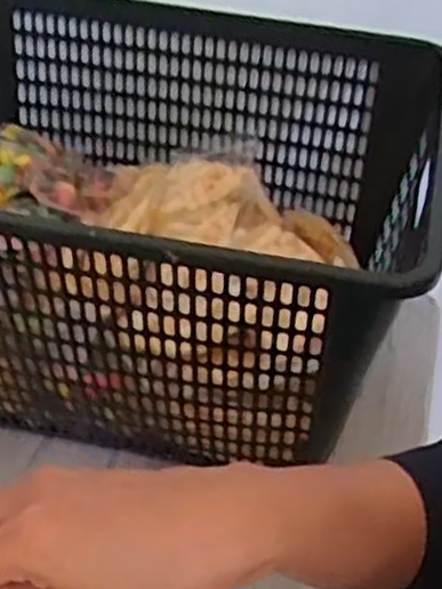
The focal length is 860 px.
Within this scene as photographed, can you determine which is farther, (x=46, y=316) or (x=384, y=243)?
(x=384, y=243)

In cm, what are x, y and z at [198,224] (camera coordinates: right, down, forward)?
(-2.1, -6.7, 82.5)

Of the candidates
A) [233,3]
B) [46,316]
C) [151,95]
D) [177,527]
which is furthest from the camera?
[151,95]

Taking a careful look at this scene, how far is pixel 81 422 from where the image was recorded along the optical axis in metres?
0.807

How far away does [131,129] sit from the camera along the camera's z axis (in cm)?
101.4

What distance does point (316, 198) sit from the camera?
1.012 meters

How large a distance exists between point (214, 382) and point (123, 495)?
397 mm

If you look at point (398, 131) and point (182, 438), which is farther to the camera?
point (398, 131)

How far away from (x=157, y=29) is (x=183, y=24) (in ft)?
0.098

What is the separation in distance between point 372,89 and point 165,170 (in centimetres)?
23.7

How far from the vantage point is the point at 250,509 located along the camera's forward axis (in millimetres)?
337

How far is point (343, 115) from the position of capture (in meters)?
0.951

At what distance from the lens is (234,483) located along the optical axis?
341 millimetres

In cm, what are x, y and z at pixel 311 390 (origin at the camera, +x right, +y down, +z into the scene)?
(7.5, 8.0, 70.8)

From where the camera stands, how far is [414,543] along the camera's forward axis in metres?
0.387

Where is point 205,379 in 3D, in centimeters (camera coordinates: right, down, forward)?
(-1.3, 7.2, 71.9)

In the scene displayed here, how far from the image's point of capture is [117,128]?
101.4 centimetres

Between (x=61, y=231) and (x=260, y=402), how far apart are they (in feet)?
0.766

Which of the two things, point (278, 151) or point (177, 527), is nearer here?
point (177, 527)

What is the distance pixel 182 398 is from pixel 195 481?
0.408 metres

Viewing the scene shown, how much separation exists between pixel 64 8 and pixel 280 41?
233 millimetres

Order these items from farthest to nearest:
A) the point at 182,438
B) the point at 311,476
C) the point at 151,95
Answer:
the point at 151,95
the point at 182,438
the point at 311,476

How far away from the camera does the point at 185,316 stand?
26.41 inches
